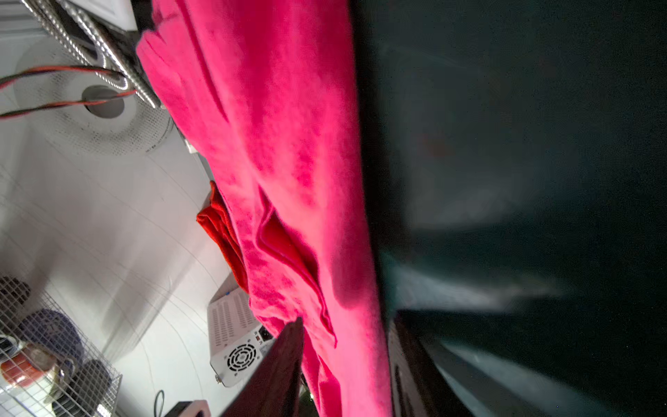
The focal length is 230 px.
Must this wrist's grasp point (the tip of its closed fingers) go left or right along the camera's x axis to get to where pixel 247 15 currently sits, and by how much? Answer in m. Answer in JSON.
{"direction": "left", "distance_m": 0.023}

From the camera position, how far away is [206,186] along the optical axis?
579 millimetres

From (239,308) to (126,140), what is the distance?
415 mm

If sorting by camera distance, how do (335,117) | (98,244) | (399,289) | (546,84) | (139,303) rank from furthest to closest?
(139,303), (98,244), (399,289), (335,117), (546,84)

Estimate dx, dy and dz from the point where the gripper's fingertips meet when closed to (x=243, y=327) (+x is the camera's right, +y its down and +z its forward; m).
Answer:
(-0.208, 0.204, 0.430)

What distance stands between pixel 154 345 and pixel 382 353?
0.732 meters

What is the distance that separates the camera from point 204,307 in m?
0.634

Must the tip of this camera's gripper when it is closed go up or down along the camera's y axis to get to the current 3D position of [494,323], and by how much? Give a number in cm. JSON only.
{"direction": "up", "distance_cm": 2.3}

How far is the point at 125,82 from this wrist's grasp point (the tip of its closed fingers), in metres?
0.373

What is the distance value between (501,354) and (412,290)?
2.7 cm

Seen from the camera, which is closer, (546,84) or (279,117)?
(546,84)

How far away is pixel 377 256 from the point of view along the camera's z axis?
0.089 metres

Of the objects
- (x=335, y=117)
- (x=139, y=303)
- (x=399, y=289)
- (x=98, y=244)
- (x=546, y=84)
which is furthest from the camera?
(x=139, y=303)

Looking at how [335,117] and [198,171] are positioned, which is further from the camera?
[198,171]

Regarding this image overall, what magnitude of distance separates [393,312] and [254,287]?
107mm

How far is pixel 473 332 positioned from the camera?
0.066 metres

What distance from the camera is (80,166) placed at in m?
0.451

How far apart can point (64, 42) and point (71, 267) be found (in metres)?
0.424

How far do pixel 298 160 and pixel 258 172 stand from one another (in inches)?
0.83

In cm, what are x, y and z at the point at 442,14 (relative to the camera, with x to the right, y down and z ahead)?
(1.9, -3.3, 4.3)

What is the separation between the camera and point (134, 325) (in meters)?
0.558

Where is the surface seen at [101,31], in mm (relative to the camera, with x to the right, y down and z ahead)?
(-221, -153, 220)

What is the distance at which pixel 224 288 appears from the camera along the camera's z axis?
0.649 meters

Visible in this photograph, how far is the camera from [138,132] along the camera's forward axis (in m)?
0.468

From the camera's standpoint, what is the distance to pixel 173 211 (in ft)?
1.817

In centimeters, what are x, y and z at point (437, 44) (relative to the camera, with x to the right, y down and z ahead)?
(1.9, -2.9, 4.5)

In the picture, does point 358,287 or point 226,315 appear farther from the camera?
point 226,315
